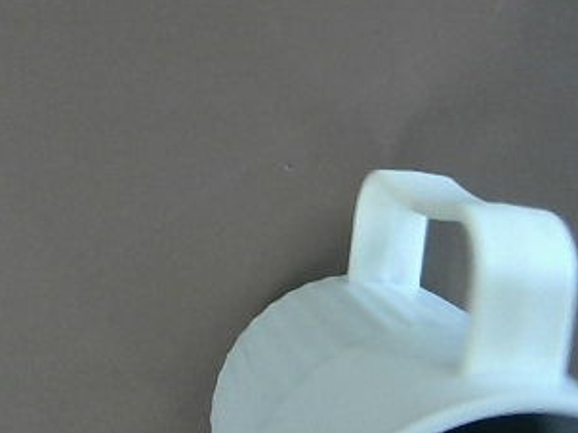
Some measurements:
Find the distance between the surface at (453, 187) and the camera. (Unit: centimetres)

23.0

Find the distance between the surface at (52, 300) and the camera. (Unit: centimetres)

23.5

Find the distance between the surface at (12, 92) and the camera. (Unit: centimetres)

22.1

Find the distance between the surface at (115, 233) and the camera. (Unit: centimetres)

23.2

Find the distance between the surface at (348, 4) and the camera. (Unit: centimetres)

22.3

